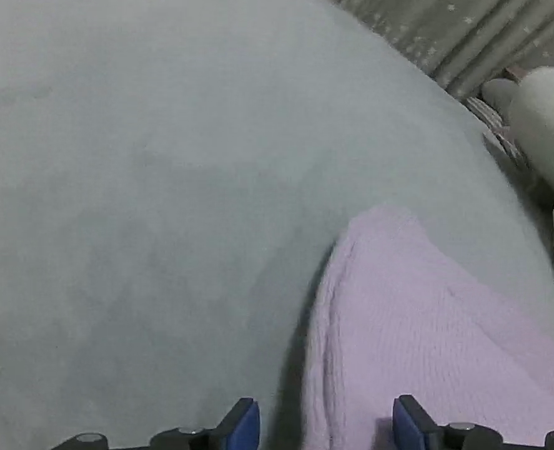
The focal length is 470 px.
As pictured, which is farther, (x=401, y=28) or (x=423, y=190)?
(x=401, y=28)

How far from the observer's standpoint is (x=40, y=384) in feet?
0.47

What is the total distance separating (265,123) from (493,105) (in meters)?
1.96

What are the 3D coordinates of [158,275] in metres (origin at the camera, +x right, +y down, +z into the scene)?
(-0.055, 0.022, 0.211)

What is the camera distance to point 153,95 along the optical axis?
12.88 inches

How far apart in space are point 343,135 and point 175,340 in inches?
13.68

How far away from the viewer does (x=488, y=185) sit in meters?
0.75

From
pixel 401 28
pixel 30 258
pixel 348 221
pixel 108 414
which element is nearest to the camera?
pixel 108 414

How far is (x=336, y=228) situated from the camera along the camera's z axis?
0.34 metres

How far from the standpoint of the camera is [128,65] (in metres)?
0.34

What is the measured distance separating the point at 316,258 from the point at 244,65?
265 mm

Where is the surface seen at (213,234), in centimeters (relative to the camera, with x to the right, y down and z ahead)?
(-3.4, 0.5, 25.5)

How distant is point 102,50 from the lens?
1.098ft

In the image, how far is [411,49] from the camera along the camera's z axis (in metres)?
2.08

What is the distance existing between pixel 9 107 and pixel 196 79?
182 mm

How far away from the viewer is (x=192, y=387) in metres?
0.18

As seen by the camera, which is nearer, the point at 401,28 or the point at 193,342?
the point at 193,342
